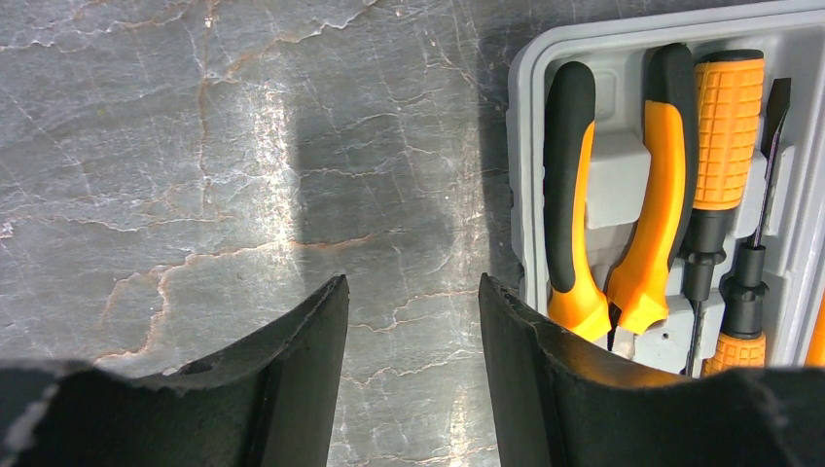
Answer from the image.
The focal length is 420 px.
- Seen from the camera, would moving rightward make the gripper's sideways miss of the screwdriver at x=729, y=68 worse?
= no
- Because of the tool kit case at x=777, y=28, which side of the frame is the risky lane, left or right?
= right
